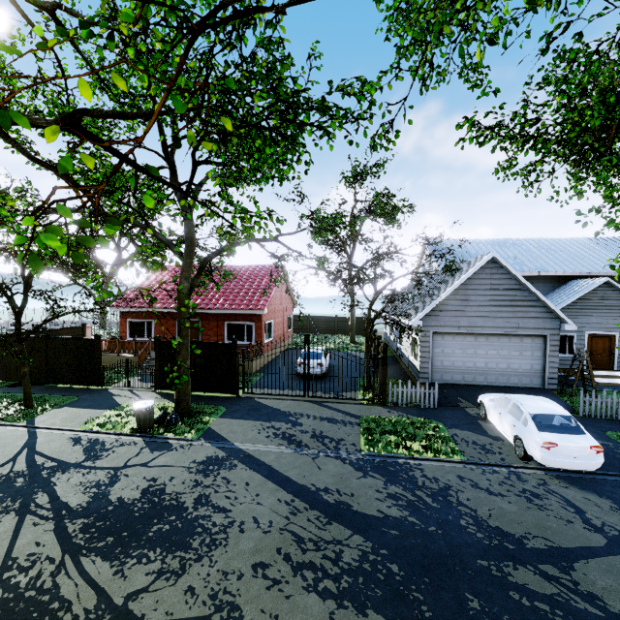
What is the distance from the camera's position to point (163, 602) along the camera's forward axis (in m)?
4.77

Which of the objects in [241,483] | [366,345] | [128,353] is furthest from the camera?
[128,353]

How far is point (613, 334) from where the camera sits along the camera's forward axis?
18.2 m

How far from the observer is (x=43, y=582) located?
5.06m

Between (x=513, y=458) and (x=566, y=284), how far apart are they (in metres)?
17.0

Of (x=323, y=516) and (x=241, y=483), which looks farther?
(x=241, y=483)

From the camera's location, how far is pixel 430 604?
479 centimetres

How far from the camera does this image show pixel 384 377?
13227mm

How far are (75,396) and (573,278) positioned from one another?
29.9 metres

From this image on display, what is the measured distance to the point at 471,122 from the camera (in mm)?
6934

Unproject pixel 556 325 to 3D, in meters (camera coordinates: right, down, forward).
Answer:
(11.12, 0.72, 13.98)

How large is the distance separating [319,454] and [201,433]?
4225 mm

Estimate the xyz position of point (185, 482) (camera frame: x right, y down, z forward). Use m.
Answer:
(-3.14, 4.36, 7.82)

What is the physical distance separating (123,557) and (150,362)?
558 inches

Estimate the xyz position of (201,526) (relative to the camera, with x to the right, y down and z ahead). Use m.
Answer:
(-2.23, 4.42, 6.33)

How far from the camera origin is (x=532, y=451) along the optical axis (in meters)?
8.57

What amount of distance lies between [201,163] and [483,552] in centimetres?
1394

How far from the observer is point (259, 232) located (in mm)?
6961

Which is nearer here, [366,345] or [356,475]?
[356,475]

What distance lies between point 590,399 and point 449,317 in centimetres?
603

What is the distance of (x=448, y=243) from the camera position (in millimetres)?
25953

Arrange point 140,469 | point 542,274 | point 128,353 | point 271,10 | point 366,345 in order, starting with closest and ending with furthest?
1. point 271,10
2. point 140,469
3. point 366,345
4. point 128,353
5. point 542,274

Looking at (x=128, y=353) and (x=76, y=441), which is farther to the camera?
(x=128, y=353)
